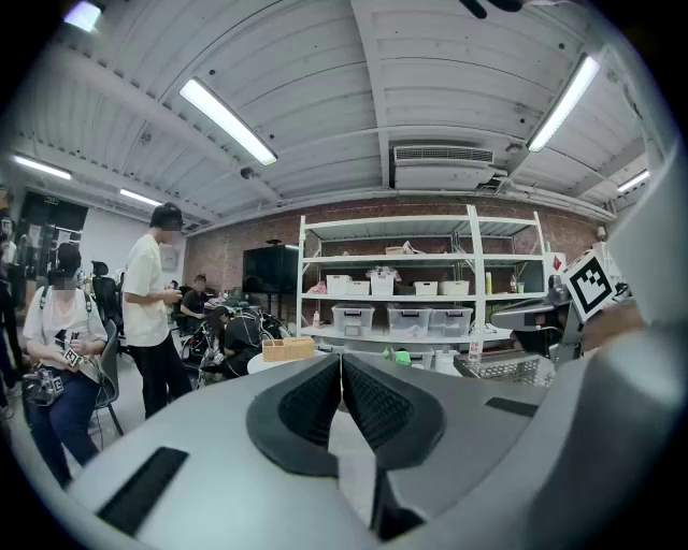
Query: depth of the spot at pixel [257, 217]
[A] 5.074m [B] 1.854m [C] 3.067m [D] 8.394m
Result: [C]
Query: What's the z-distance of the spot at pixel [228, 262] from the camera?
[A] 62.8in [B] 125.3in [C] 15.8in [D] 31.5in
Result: [B]
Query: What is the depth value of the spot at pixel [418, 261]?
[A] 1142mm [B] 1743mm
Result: [B]
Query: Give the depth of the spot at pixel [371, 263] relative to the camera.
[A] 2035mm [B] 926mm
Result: [A]
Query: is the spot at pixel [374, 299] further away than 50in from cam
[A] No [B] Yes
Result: [B]
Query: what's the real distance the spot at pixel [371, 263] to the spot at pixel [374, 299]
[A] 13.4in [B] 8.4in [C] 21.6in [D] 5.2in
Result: [C]
